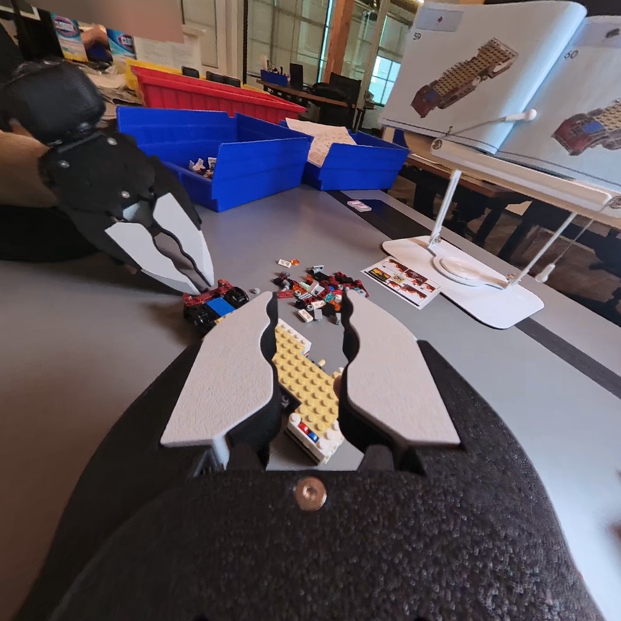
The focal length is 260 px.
Prompt: camera to point (10, 14) distance pls
Measure in centimetres.
Response: 171 centimeters

Prompt: What's farther from the viewpoint: point (257, 307) or point (55, 321)?
Response: Point (55, 321)

Prompt: Which is the more faraway one, point (599, 362) or point (297, 422)?
Response: Point (599, 362)

Prompt: Would you say point (47, 220) is behind point (183, 347), depth-wise, from the camera's view?
Response: Yes

